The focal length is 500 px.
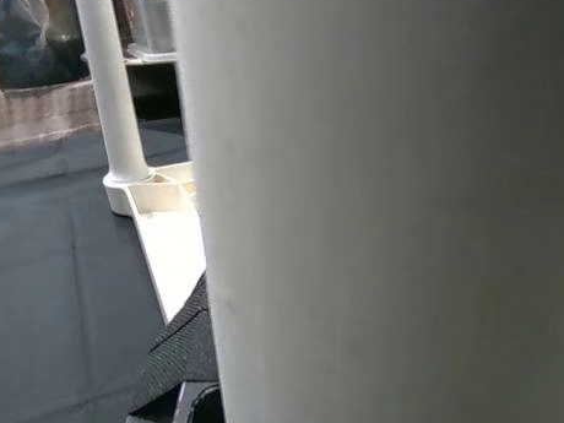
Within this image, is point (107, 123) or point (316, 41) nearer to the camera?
point (316, 41)

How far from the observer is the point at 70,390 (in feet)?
1.09

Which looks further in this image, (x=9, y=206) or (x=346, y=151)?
(x=9, y=206)

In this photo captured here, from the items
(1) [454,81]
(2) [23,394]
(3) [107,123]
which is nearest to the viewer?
(1) [454,81]

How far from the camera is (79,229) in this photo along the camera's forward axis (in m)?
0.52

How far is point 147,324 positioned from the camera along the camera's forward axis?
0.39 m

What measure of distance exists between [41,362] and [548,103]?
1.277ft

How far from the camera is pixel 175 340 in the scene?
2.94 inches

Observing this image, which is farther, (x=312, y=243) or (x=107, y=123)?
(x=107, y=123)

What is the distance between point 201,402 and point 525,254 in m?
0.04

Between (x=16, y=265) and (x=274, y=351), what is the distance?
0.48m

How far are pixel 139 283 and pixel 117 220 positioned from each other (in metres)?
0.13

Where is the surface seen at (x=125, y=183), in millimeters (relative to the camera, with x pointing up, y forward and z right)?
(31, 534, -169)

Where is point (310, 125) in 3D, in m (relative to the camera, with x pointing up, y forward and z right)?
(0.007, 0.042, 0.002)

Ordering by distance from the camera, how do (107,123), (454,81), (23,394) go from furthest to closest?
(107,123), (23,394), (454,81)

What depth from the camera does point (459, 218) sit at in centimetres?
4.2

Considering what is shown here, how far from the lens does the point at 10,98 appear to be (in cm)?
104.8

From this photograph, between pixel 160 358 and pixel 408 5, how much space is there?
59 millimetres

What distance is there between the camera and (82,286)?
43.2cm

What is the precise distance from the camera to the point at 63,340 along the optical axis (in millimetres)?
374

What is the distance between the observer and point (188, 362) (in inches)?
2.74

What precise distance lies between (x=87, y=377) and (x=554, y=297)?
35.1cm

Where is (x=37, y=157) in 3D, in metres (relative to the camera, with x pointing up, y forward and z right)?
(0.077, 0.703, -0.349)
